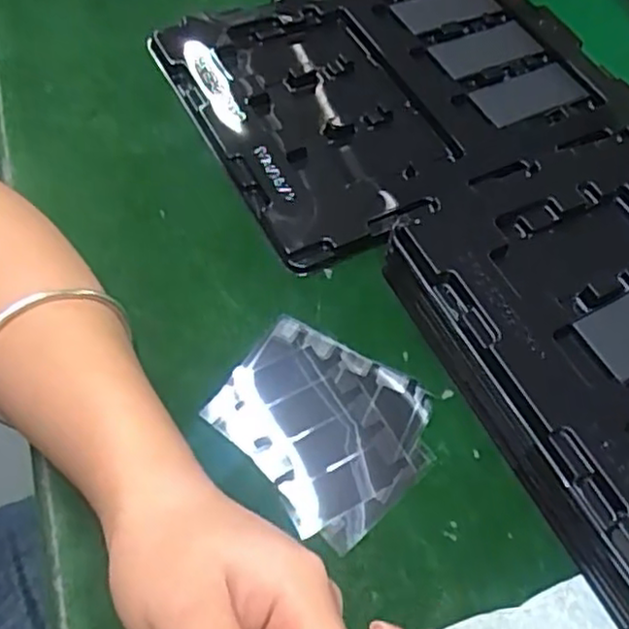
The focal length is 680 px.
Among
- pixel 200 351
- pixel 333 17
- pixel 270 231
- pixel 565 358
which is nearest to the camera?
pixel 565 358

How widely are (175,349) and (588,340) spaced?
0.20 m

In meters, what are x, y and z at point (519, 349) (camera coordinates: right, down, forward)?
(0.094, 0.016, 0.303)

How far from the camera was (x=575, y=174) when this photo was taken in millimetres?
363

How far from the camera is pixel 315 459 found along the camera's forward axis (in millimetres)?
325

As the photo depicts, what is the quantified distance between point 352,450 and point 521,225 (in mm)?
146

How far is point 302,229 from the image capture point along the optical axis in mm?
386

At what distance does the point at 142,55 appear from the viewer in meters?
0.47

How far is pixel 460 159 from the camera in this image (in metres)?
0.41

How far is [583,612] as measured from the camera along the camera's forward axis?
0.29 meters

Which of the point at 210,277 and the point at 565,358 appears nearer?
the point at 565,358

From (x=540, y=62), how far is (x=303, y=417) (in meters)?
0.31

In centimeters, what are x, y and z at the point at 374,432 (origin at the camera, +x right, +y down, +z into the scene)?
(3.0, 5.7, 33.0)

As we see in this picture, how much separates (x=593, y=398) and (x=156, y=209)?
0.845 ft

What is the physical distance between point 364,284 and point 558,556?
170mm

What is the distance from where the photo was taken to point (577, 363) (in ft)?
0.99

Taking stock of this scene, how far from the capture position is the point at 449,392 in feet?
1.12

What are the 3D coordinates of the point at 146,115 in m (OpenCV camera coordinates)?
(-0.105, -0.126, 0.443)

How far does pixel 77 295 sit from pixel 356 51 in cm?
27.5

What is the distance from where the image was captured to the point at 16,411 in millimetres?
286

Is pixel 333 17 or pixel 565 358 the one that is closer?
pixel 565 358

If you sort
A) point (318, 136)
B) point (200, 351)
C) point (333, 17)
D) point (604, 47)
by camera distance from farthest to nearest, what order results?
point (604, 47) → point (333, 17) → point (318, 136) → point (200, 351)

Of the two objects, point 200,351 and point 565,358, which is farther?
point 200,351
